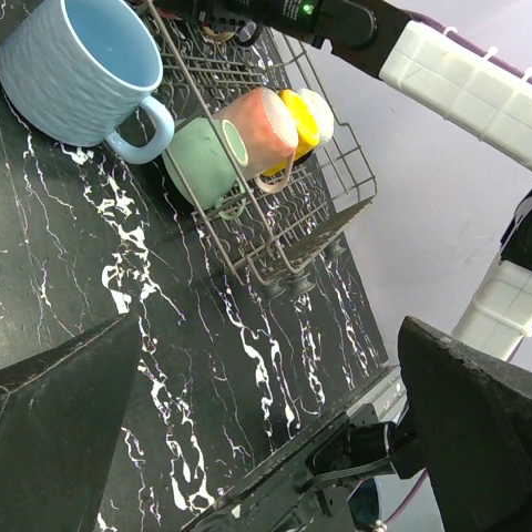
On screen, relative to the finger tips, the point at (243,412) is lower.
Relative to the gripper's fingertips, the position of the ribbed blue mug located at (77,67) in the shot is higher.
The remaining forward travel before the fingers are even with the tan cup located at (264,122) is 33.1 cm.
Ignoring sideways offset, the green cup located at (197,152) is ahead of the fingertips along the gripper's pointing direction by 26.7 cm.
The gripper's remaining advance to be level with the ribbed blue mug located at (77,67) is 22.1 cm.
